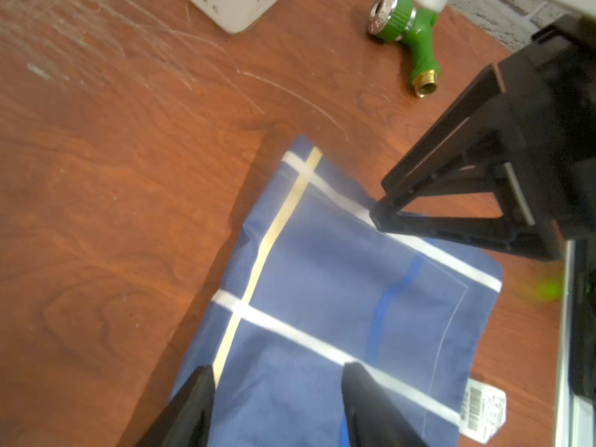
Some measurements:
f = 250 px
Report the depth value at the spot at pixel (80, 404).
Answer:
about 14.0 cm
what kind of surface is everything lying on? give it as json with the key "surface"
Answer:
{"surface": "scratched reddish-brown wood"}
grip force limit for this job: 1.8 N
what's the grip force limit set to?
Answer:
the grip force limit is 1.8 N.
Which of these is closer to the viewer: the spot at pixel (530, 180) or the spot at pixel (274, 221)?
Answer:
the spot at pixel (530, 180)
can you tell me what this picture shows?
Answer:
a black robot gripper reaches toward a striped blue cloth on a brown wooden surface, with another gripper's fingertips at the bottom edge and a green fitting near the top.
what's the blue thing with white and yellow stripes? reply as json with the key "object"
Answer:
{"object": "folded cloth"}
